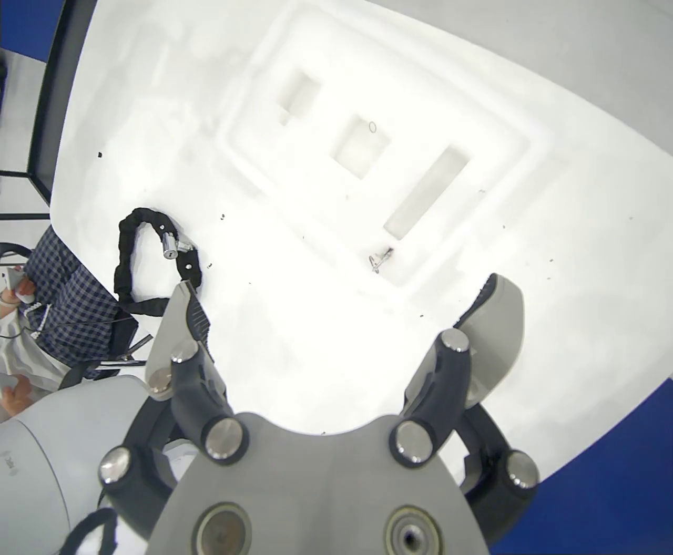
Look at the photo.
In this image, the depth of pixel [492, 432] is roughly 8 centimetres.
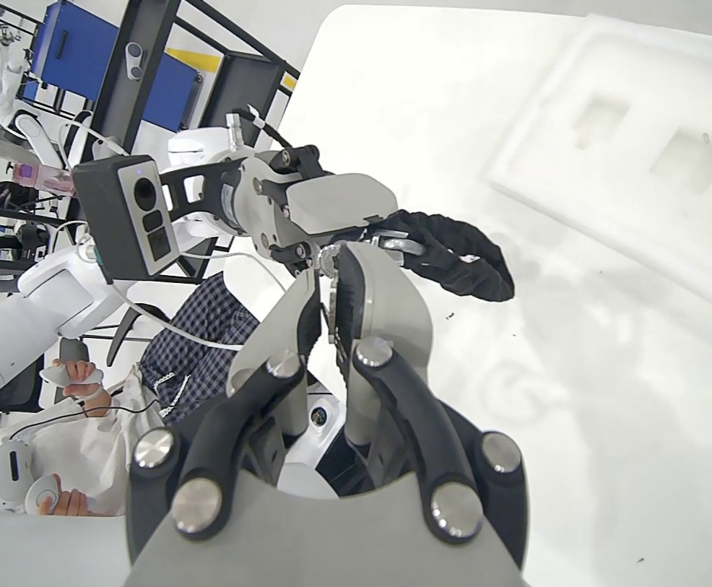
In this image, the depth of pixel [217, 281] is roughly 92 centimetres.
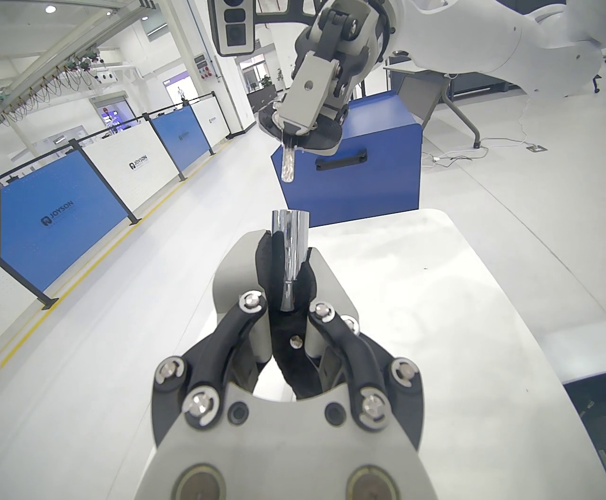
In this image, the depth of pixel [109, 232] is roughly 284 centimetres.
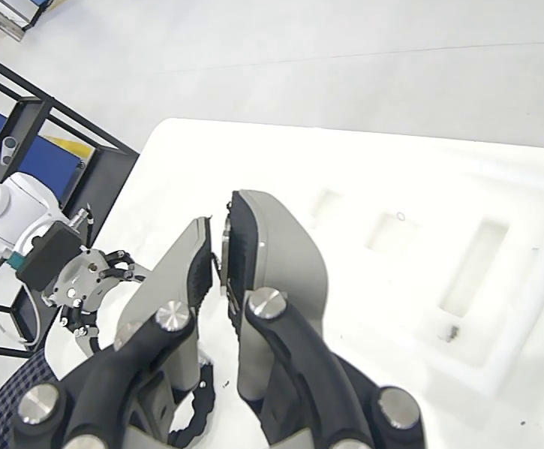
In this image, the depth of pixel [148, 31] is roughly 267 centimetres.
